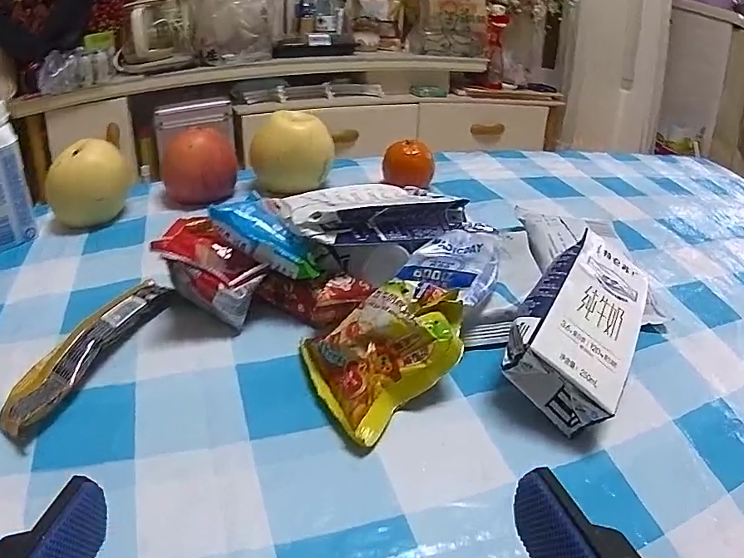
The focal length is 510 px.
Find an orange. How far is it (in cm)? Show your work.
Position in the image: (409, 163)
Endpoints: (381, 163), (435, 163)
Apparent size = 435 − 381 = 54 px
Real size ≈ 5.0 cm
Depth = focal length × real size ÷ apparent size = 510 × 5.0 ÷ 54 = 47.2 cm
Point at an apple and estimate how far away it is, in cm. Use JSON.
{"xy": [199, 165], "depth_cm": 42.2}
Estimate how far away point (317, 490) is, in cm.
19.8
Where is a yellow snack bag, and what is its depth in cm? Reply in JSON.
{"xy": [384, 362], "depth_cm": 23.7}
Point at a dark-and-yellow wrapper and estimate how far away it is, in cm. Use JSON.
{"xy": [81, 358], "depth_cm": 24.5}
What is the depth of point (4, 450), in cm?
21.1
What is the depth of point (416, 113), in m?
1.451
